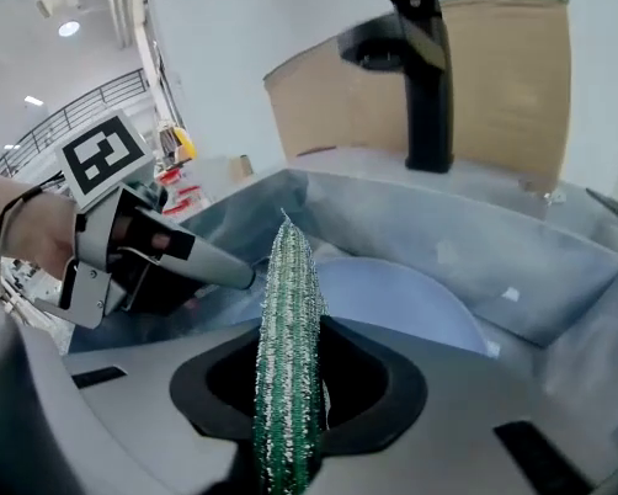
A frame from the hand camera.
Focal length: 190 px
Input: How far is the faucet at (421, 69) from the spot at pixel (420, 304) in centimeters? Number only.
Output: 24.1
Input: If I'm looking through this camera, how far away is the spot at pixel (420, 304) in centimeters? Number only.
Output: 19.1
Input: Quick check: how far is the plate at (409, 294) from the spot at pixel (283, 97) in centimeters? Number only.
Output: 51.2
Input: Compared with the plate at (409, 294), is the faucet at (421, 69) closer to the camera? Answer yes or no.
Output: yes
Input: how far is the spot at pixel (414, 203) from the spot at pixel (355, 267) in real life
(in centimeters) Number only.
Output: 11.1
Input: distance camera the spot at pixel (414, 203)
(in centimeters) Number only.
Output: 16.5
